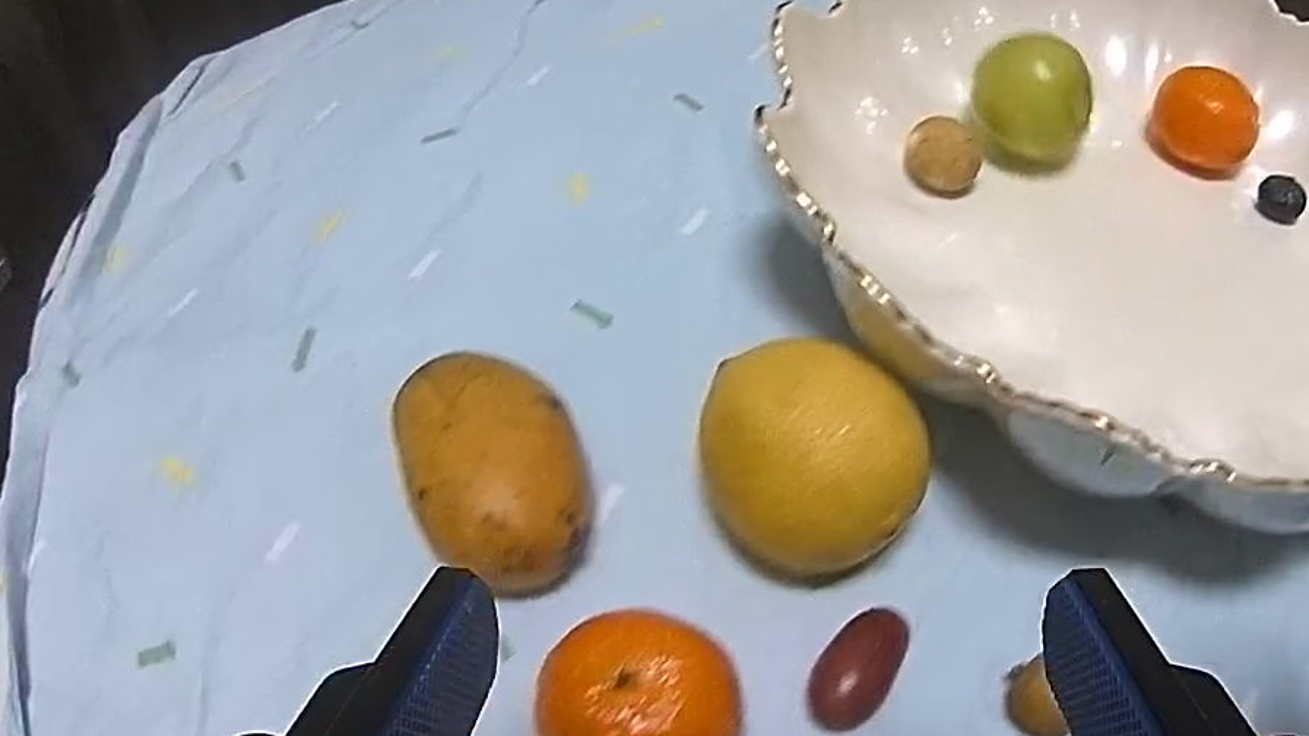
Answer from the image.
Going straight from the white scalloped bowl at x=1149, y=338 to the tangerine at x=637, y=701 covers 20 centimetres.
To fit around the yellow fruit at x=817, y=457, the fingers should spread 6 centimetres.
In the depth comparison of the yellow fruit at x=817, y=457 and the small tan round fruit at x=945, y=154, the closer one is the yellow fruit.
Comparing the tangerine at x=637, y=701 with the white scalloped bowl, the nearer to the camera is the tangerine.
